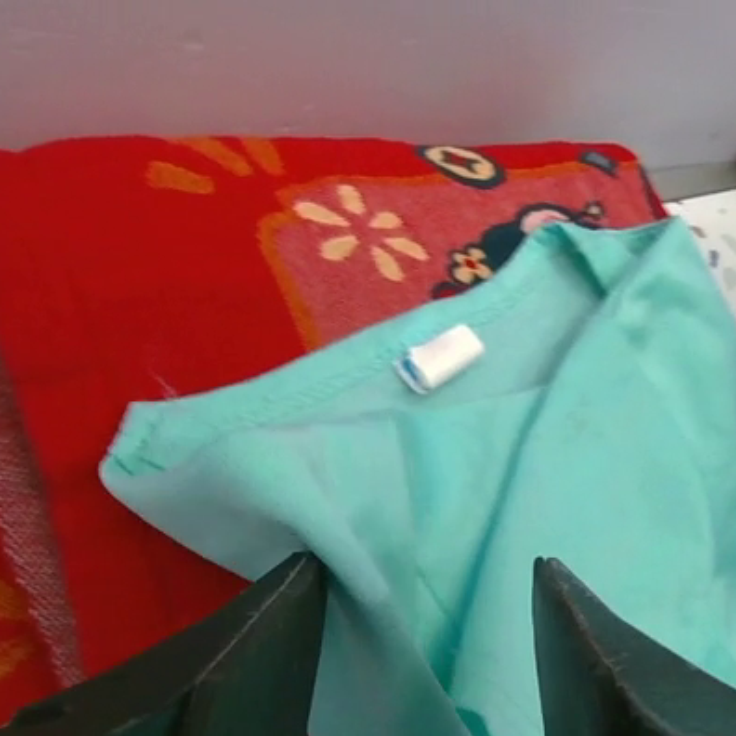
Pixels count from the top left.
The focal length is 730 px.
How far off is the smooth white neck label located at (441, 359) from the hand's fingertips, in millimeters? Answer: 83
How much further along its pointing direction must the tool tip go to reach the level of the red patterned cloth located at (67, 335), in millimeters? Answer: 60
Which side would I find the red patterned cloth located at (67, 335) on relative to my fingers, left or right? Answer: left
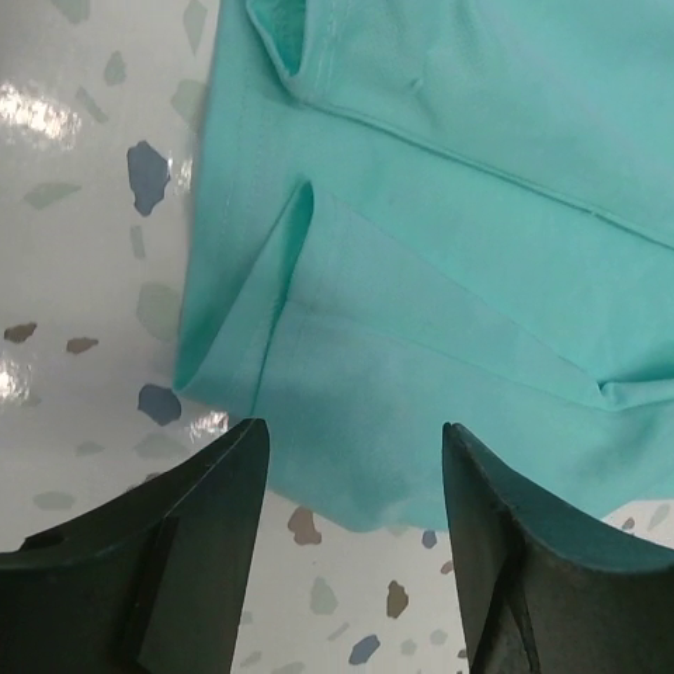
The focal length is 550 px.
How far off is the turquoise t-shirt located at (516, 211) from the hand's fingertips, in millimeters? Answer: 132
